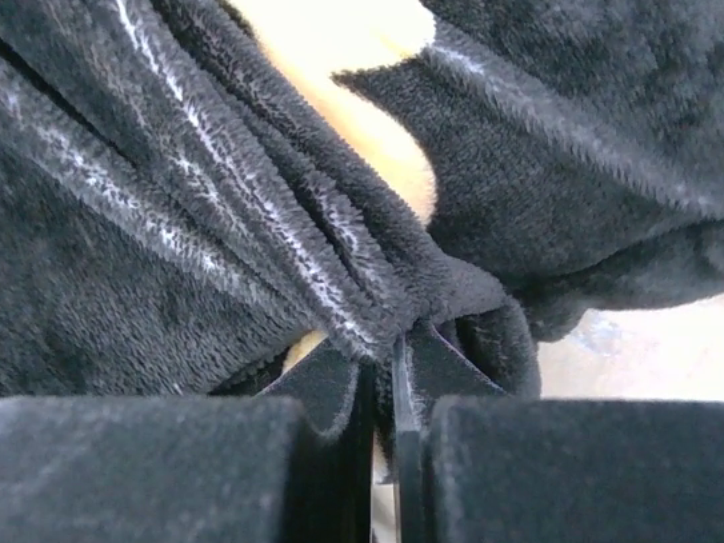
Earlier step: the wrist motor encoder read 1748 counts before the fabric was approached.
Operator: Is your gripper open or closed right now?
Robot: My gripper looks closed, with its two jaws brought together at the fabric.
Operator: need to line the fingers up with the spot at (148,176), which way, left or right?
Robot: Left.
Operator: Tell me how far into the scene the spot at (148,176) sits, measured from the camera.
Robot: Approx. 11.5 centimeters.
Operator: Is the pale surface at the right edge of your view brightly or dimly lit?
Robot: It is brightly lit and looks almost washed out.
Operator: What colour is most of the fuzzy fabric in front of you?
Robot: Most of the fuzzy fabric is dark grey.
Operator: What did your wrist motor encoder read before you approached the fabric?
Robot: 1748 counts
